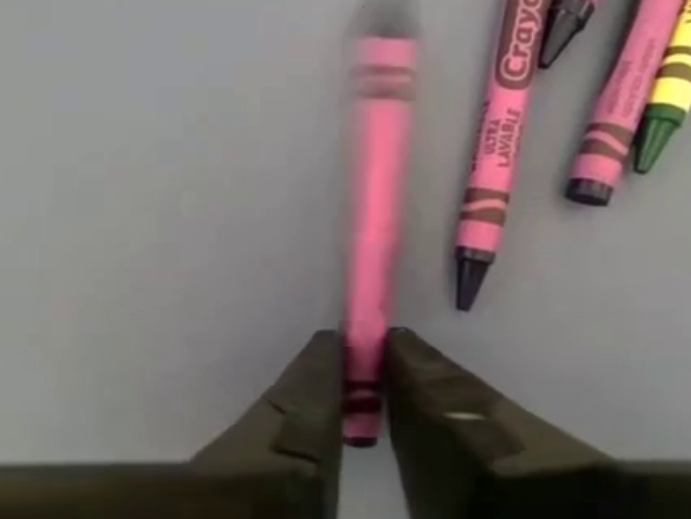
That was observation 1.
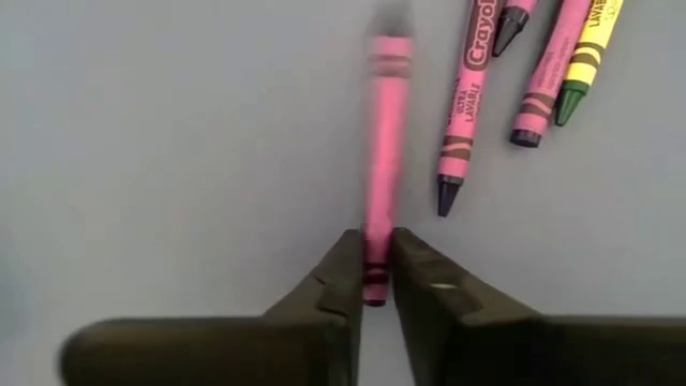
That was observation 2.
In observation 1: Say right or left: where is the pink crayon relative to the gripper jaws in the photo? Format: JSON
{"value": "right"}

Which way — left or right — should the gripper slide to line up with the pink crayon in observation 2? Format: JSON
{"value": "right"}

